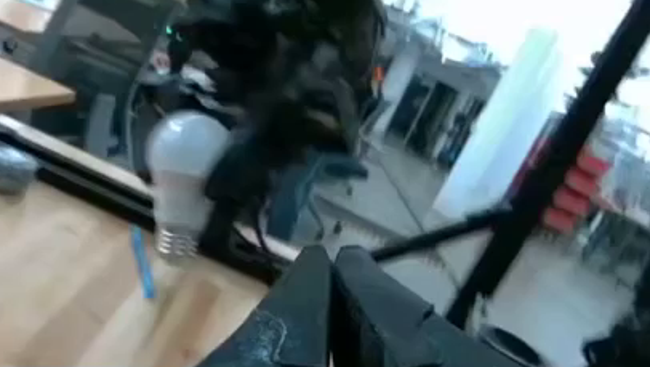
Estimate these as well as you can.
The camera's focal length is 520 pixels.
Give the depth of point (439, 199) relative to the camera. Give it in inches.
Somewhere near 198.9in.
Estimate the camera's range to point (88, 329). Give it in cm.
Around 44.9cm.
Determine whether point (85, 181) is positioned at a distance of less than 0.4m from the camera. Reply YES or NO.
NO.
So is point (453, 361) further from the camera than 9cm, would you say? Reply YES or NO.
NO.
